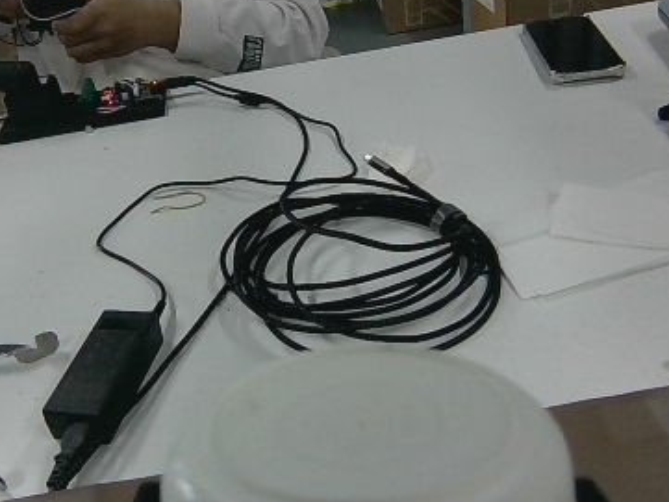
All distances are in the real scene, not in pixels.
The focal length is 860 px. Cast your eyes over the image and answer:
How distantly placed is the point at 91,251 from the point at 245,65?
0.572 metres

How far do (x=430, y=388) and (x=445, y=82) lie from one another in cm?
88.5

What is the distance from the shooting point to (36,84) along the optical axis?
3.247 ft

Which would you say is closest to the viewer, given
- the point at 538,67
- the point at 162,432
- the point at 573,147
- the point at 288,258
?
the point at 162,432

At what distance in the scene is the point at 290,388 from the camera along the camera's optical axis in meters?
0.126

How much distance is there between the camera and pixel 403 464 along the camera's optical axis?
10.8 centimetres

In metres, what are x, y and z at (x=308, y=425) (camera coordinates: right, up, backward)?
(-0.004, -0.023, -0.117)

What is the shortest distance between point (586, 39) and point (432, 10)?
2.046m

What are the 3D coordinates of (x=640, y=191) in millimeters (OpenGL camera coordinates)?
(262, 51, -751)

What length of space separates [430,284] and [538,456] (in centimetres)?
56.5

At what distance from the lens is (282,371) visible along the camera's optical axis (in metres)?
0.130

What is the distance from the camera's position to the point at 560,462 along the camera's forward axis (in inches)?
4.55

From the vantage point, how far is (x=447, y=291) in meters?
0.672

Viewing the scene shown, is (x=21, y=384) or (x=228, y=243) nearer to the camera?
(x=21, y=384)

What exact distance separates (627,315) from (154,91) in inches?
24.64

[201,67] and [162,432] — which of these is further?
[201,67]

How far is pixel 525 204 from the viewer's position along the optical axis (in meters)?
0.758

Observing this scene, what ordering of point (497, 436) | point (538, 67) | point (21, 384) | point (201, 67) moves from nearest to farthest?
point (497, 436)
point (21, 384)
point (538, 67)
point (201, 67)

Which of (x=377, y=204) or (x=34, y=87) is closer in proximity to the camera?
(x=377, y=204)

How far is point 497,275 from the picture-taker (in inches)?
26.74

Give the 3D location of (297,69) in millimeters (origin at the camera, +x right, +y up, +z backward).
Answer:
(-46, 226, -1060)

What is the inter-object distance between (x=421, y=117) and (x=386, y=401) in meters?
0.812

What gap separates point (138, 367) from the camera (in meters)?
0.624
